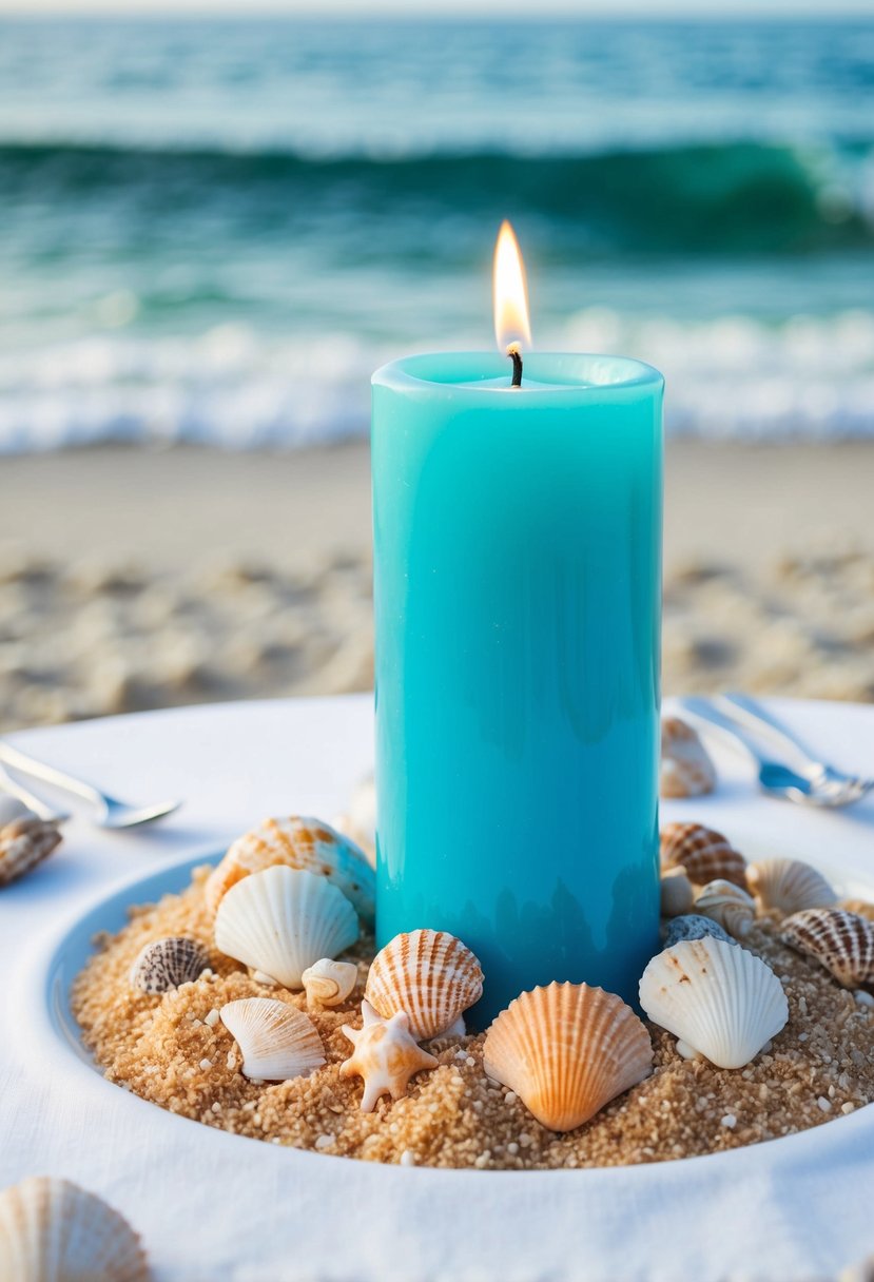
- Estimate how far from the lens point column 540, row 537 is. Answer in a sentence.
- Relative to the camera, point column 540, row 537 sits at a depth of 53.0 centimetres.
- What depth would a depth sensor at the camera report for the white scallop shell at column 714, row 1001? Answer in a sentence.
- In camera coordinates, the white scallop shell at column 714, row 1001 has a depth of 53.2 centimetres.
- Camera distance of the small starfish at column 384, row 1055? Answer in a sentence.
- The distance between the camera and the small starfish at column 384, row 1055 comes out to 52.7 centimetres.
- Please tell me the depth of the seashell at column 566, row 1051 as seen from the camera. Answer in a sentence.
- From the viewpoint of this photo, the seashell at column 566, row 1051 is 51.6 centimetres away.
